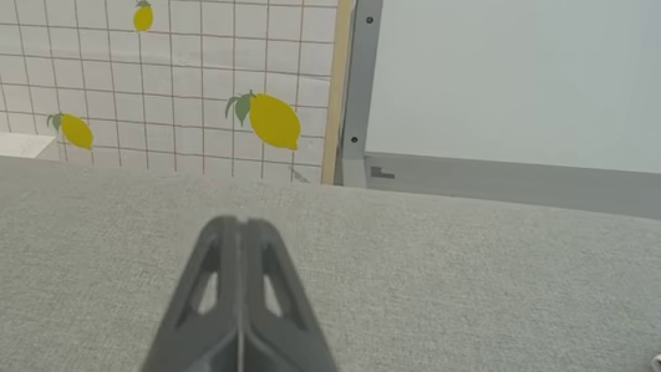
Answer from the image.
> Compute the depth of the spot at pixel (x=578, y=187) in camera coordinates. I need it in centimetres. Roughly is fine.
124 cm
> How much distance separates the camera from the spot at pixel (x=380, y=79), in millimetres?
1121 mm
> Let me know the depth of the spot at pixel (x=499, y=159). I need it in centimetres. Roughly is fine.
120 cm
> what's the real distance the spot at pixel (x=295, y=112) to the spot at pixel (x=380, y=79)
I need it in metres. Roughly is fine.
0.21 m
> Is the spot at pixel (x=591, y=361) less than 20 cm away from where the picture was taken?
no
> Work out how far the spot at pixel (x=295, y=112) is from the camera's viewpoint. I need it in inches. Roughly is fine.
38 in
